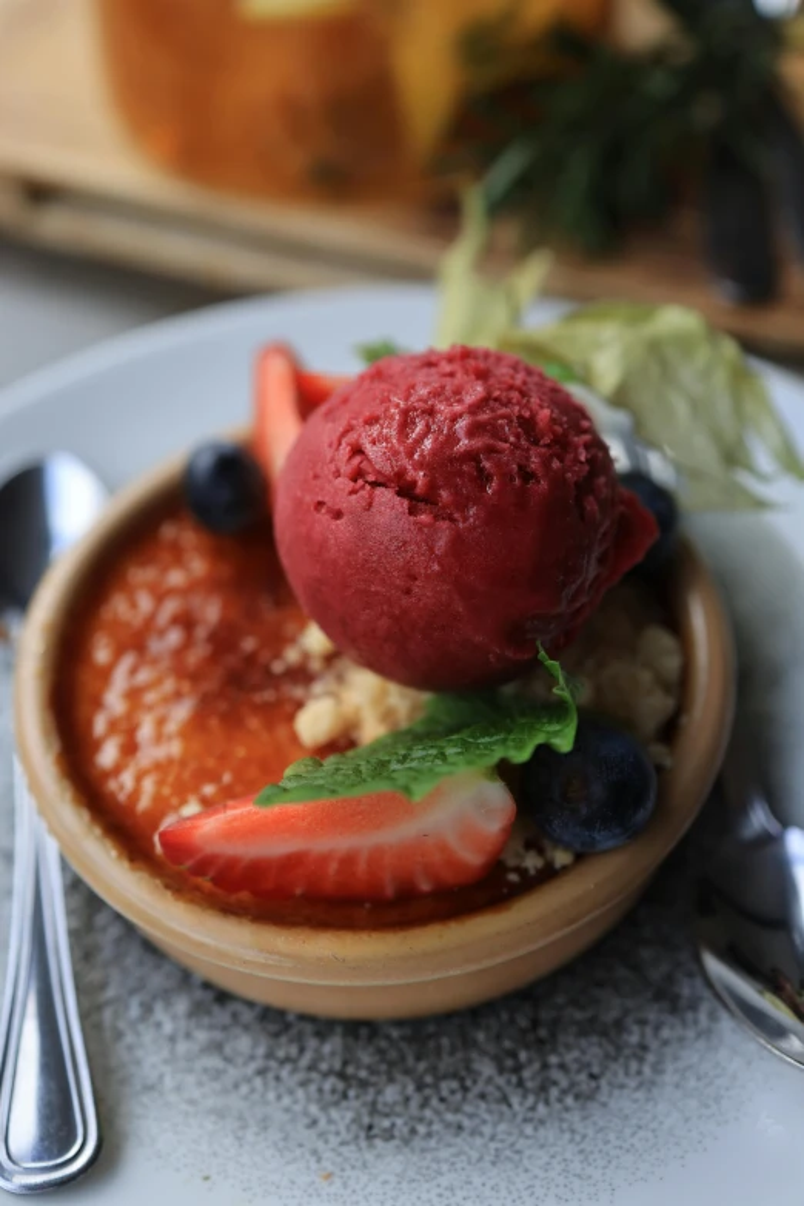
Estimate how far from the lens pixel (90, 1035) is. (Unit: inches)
10.8 inches

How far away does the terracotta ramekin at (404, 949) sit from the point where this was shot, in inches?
9.9 inches

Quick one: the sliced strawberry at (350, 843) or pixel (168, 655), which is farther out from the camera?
pixel (168, 655)

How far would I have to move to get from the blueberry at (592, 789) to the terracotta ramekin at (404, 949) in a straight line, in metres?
0.034 metres

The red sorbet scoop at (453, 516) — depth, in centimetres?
24.9 centimetres

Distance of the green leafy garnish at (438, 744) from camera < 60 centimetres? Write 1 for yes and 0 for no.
1

